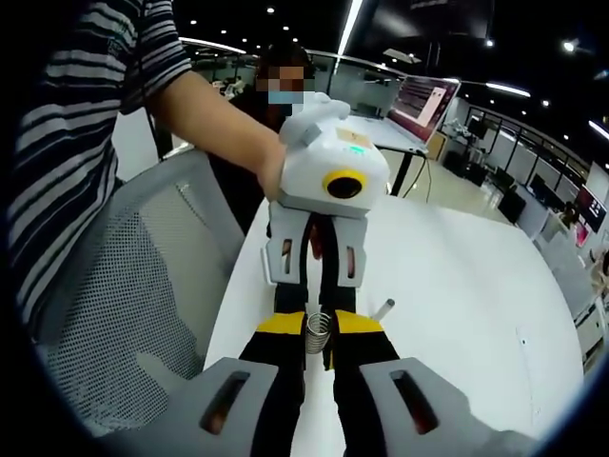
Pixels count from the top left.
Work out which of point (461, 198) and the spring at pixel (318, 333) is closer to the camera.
Checking point (461, 198) against the spring at pixel (318, 333), the one with less depth is the spring at pixel (318, 333).

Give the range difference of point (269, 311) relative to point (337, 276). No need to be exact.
Depth-wise, point (269, 311) exceeds point (337, 276) by 9 centimeters.

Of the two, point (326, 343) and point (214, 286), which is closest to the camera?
When point (326, 343) and point (214, 286) are compared by distance to the camera, the closer is point (326, 343).

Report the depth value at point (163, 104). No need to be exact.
Point (163, 104) has a depth from the camera of 18 centimeters.

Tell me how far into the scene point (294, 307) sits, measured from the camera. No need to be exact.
Seen from the camera, point (294, 307) lies at a depth of 13 centimeters.

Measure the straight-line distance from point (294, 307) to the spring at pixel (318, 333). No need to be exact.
A straight line from point (294, 307) to the spring at pixel (318, 333) would be 3 centimeters long.

